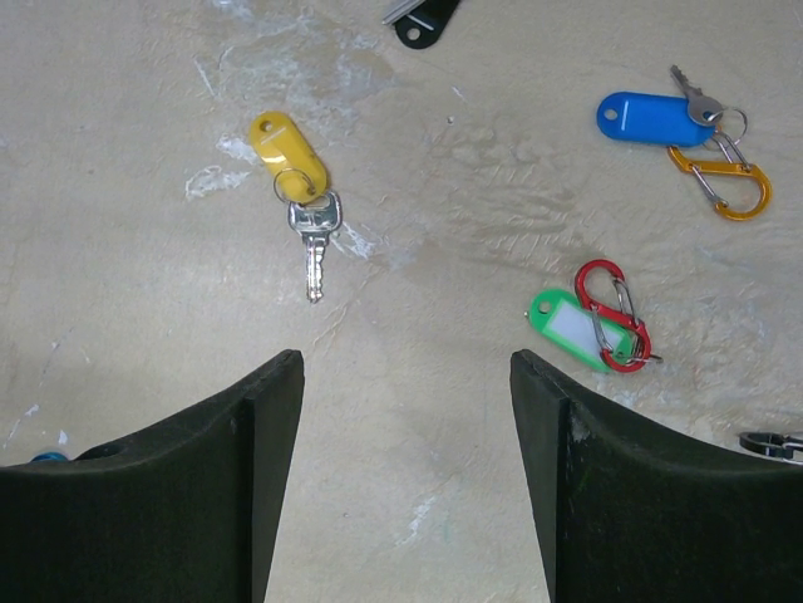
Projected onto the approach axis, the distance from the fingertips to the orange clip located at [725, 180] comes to 96 mm.
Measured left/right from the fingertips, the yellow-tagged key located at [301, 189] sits 49 mm left.
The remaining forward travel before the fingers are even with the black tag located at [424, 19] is 162 mm.
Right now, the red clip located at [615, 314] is 112 mm from the gripper tips.
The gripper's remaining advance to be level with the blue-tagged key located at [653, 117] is 116 mm.
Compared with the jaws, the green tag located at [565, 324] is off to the right.
